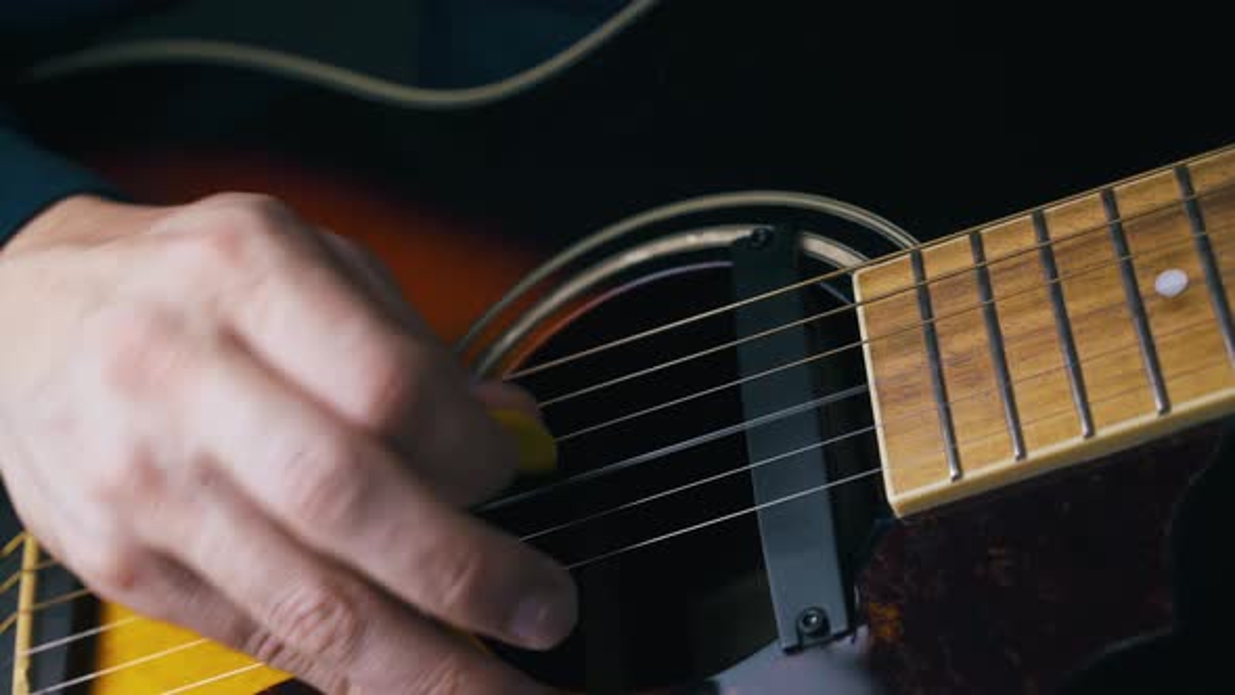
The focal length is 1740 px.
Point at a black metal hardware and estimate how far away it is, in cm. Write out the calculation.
Position in the image: (802, 518)
Edges: (760, 229), (819, 643)
Span in pixels = sqrt((819 - 760)^2 + (643 - 229)^2) = 418 px
True span: about 9.9 cm
Depth = focal length * true span / span in pixels = 1740 * 9.9 / 418 = 41.2 cm
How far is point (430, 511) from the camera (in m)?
0.363
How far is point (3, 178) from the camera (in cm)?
51.8
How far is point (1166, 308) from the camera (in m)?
0.378
